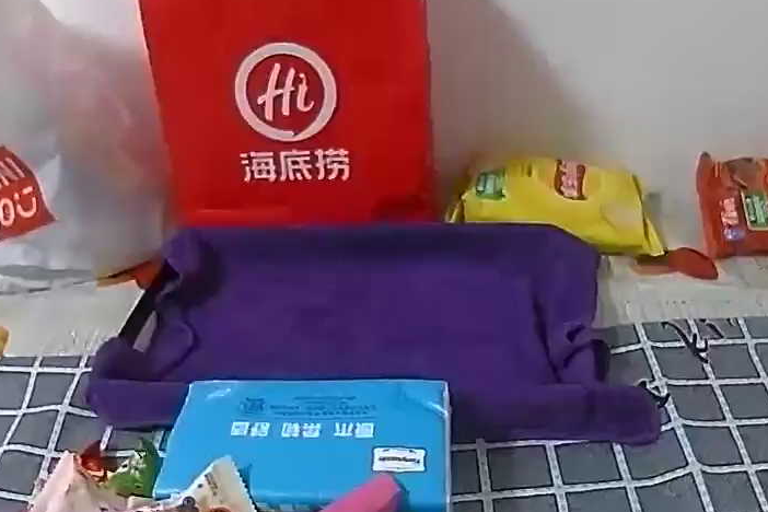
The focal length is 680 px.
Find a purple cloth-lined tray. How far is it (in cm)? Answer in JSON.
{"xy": [486, 310], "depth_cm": 51.7}
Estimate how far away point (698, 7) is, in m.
0.56
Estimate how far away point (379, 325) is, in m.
0.50
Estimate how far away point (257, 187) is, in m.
0.55
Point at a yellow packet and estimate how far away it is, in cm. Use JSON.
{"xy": [595, 201], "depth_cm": 58.8}
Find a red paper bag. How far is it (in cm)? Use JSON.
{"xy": [284, 48], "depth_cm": 47.2}
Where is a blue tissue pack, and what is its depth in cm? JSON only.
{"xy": [303, 443], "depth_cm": 33.8}
